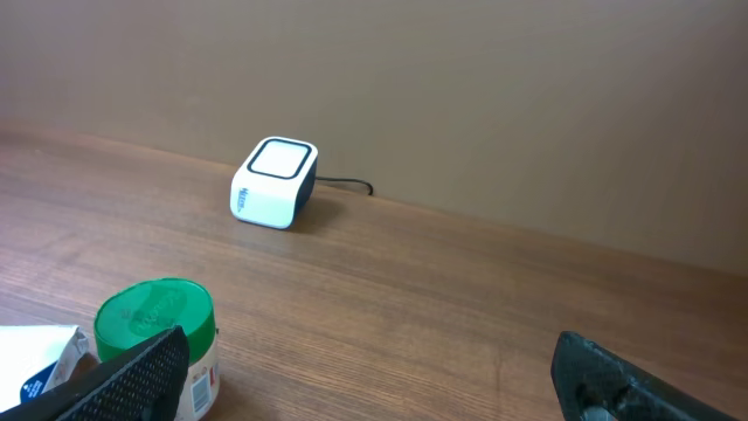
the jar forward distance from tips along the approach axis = 11.9cm
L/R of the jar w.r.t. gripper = Left
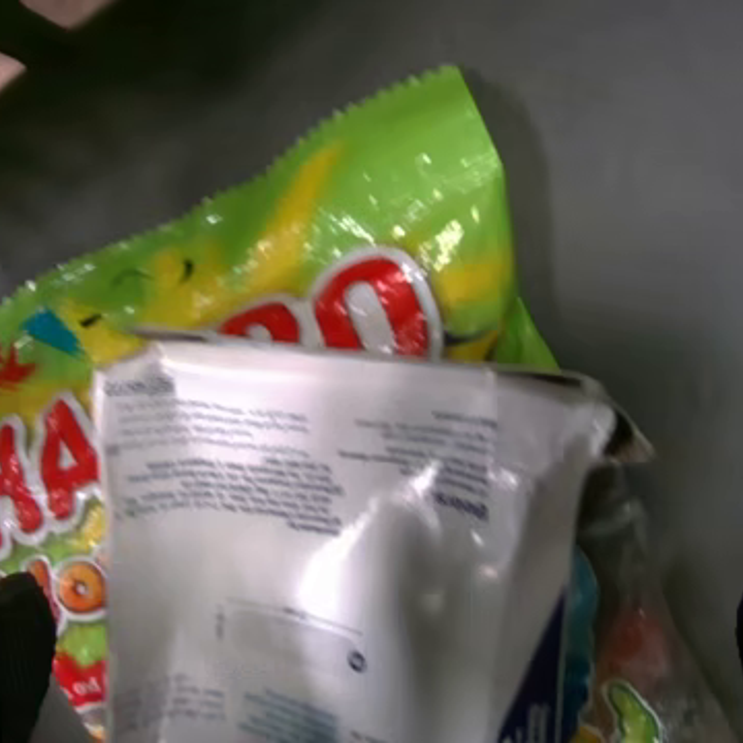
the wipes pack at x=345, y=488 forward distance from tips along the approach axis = 1.3cm
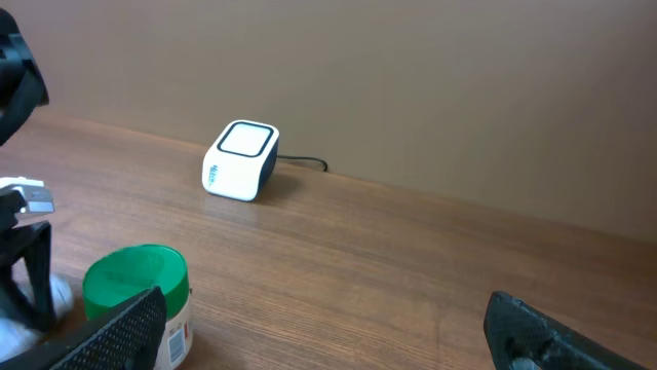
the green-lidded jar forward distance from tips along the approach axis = 11.8cm
